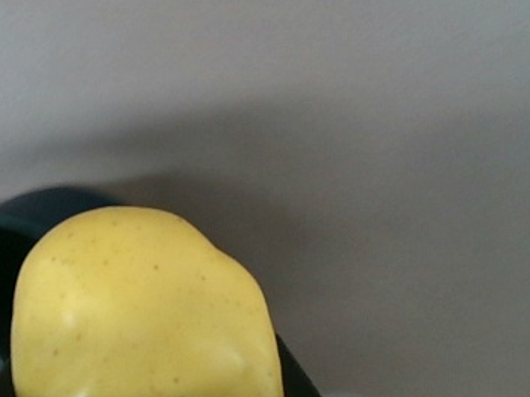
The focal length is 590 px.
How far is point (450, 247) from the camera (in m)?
0.299
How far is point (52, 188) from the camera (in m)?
0.344
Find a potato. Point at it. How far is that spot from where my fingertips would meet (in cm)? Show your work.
Where the fingertips would meet: pixel (155, 355), depth: about 16.4 cm
Potato: pixel (149, 373), depth: about 11.1 cm
Forward = object depth - fingertip depth = 11.1 - 16.4 = -5.3 cm
Right of the fingertips: about 0.2 cm
Down from the fingertips: about -1.6 cm
Total distance = sqrt(forward^2 + right^2 + down^2) = sqrt((-5.3)^2 + 0.2^2 + (-1.6)^2) = 5.5 cm
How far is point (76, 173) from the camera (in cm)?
34.8
